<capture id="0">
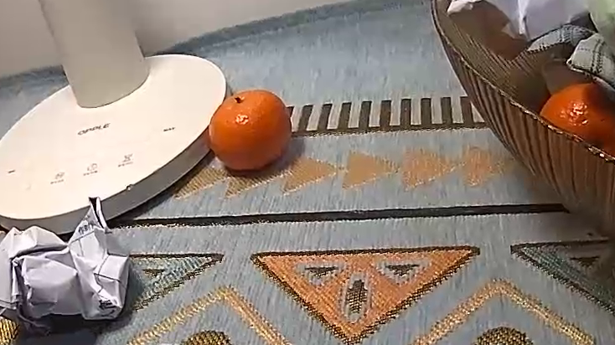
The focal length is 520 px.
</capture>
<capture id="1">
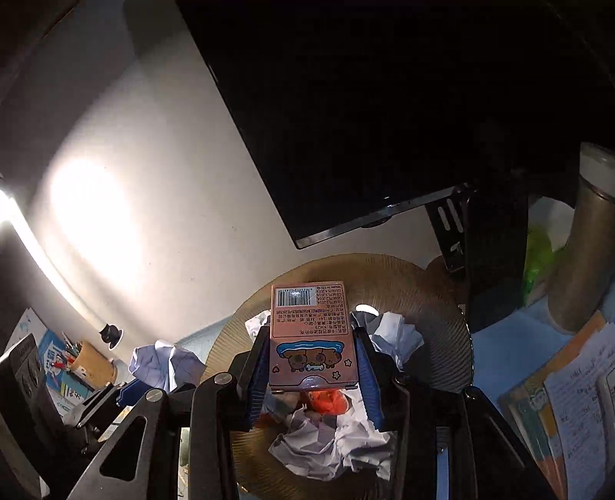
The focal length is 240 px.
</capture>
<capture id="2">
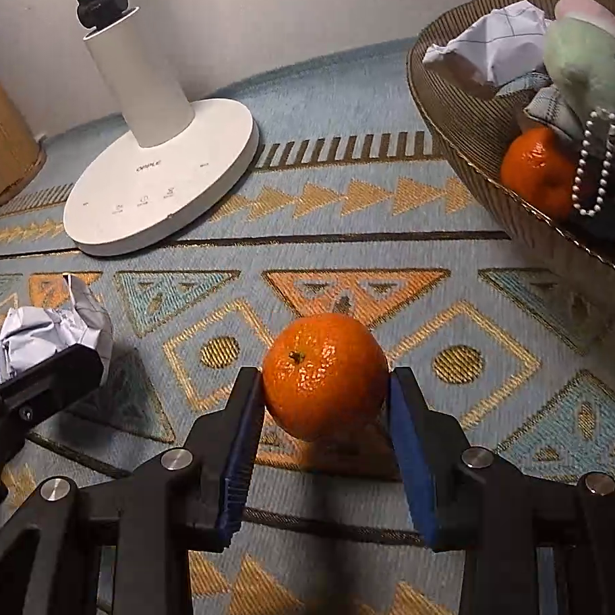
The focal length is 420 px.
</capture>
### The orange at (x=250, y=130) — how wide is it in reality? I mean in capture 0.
roughly 1.5 inches

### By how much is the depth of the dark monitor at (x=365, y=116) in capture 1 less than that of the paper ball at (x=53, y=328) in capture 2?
1.1 inches

